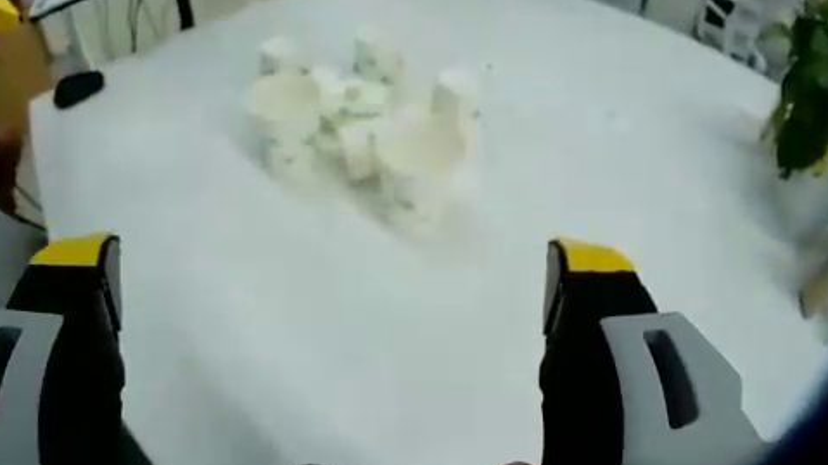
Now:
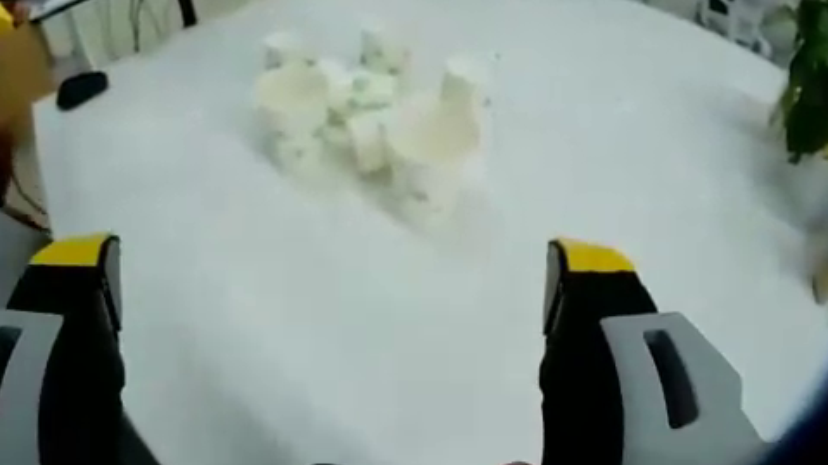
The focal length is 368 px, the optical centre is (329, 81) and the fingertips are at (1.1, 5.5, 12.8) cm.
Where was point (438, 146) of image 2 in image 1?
[426, 157]
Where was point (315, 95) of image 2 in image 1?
[308, 103]
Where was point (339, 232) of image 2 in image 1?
[328, 238]
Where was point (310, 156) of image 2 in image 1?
[301, 163]
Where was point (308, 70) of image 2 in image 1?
[302, 77]
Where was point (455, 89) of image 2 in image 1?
[445, 100]
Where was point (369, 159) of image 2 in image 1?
[358, 168]
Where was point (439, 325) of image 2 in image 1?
[425, 331]
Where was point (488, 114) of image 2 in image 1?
[477, 126]
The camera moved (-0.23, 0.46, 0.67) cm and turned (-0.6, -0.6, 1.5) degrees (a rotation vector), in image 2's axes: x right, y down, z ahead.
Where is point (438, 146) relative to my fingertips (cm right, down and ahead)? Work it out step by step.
In image 1: (426, 157)
Lens distortion: small
Corrected for the turn = (426, 157) rotated by (0.6, 0.6, -1.5) degrees = (432, 151)
Disparity in x = 432 − 438 = -6 px, too small to triangulate
Depth by eye ≈ 25.0 cm
Right of the camera ≈ 7.7 cm
Down from the camera ≈ 4.6 cm
Offset = (right, down, depth) − fingertips = (7.7, 4.6, 25.0) − (1.1, 5.5, 12.8) = (6.6, -0.9, 12.2) cm
Would closing now pinch that exact spot? no
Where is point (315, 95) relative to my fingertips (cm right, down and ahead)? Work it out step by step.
In image 1: (308, 103)
Lens distortion: small
Corrected for the turn = (308, 103) rotated by (0.6, 0.6, -1.5) degrees = (312, 100)
Disparity in y = 100 − 95 = 5 px, too small to triangulate
Depth by eye ≈ 31.6 cm
Right of the camera = (x − centre x) × depth / focal length = (315 − 329) × 31.6 / 368 = -1.2 cm
Down from the camera = (y − centre y) × depth / focal length = (95 − 81) × 31.6 / 368 = 1.2 cm
Offset = (right, down, depth) − fingertips = (-1.2, 1.2, 31.6) − (1.1, 5.5, 12.8) = (-2.3, -4.3, 18.8) cm
Would closing now pinch that exact spot? no
